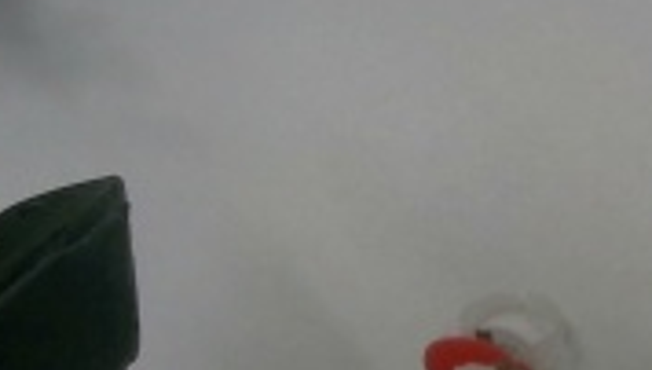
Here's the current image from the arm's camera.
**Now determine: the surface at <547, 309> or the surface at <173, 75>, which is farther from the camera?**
The surface at <173, 75>

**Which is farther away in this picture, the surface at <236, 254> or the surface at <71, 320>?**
The surface at <236, 254>

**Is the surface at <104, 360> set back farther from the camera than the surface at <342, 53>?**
No

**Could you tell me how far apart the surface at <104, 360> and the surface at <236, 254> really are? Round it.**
About 11 cm

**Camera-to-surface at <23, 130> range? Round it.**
About 22 cm

